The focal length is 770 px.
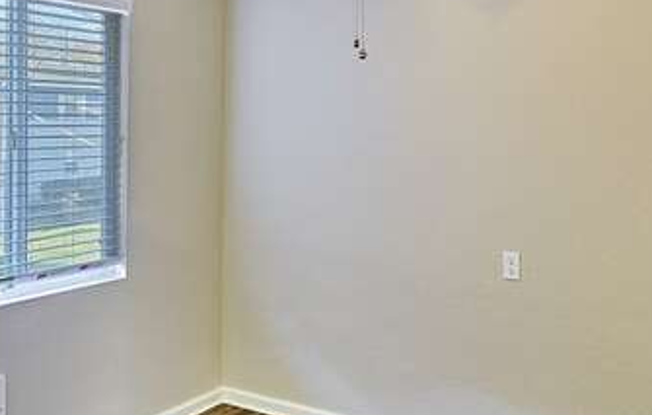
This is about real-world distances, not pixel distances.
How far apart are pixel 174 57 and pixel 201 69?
189 mm

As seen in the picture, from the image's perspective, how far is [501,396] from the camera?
10.6 ft

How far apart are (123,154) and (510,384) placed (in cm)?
197

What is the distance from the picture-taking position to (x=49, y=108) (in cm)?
322

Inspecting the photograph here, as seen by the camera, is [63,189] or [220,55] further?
[220,55]

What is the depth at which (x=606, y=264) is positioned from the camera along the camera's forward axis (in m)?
2.95

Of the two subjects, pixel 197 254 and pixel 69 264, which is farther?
pixel 197 254

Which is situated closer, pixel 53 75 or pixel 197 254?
pixel 53 75

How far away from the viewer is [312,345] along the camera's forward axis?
149 inches

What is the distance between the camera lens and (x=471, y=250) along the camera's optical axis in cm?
327

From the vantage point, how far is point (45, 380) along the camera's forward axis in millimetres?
3189

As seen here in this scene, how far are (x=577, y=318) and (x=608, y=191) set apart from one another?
516mm

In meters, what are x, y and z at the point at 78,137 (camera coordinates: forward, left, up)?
(3.35, 1.04, 0.29)

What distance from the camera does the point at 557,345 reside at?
3.07 meters

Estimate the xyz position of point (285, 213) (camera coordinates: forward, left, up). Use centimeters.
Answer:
(384, 20, -3)

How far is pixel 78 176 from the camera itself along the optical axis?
336cm

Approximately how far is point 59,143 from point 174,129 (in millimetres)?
626

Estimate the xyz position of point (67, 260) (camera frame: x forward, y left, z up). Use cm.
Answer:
(332, 109, -23)

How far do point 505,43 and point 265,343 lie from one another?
187cm

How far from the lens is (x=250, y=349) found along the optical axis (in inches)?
157

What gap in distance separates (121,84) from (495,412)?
217cm
